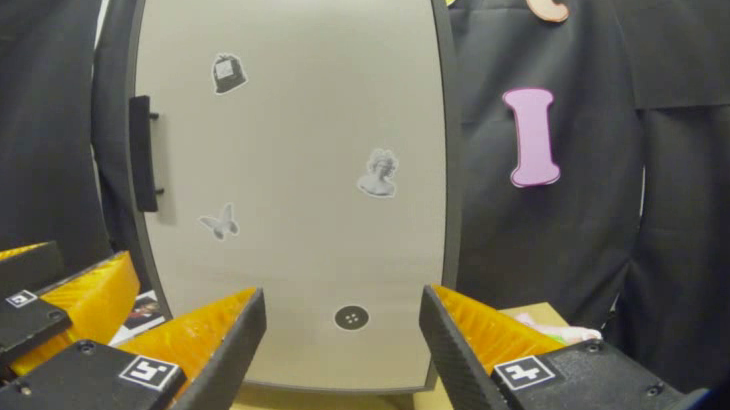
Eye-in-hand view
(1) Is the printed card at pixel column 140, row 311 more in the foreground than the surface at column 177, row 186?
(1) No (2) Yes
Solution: 1
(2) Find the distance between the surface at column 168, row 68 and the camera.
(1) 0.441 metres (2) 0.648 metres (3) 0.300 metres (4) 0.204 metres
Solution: 3
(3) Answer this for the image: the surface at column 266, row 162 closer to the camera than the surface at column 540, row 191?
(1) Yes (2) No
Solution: 1
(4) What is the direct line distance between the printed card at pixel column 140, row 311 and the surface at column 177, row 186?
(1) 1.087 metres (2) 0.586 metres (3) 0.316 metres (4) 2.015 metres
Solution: 2
